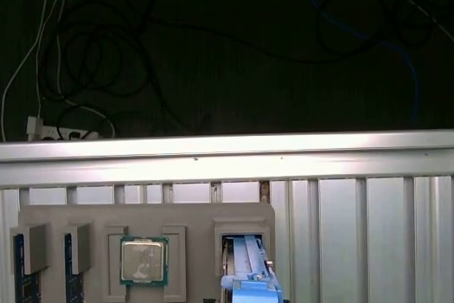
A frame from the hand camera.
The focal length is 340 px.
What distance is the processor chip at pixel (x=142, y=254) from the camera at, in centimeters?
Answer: Approx. 26.5cm.
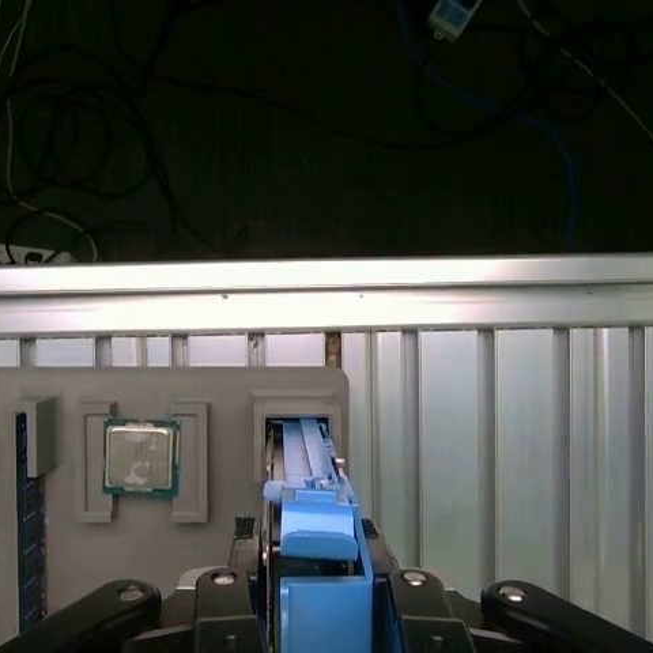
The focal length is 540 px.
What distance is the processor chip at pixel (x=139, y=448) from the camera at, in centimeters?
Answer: Approx. 26.3cm.
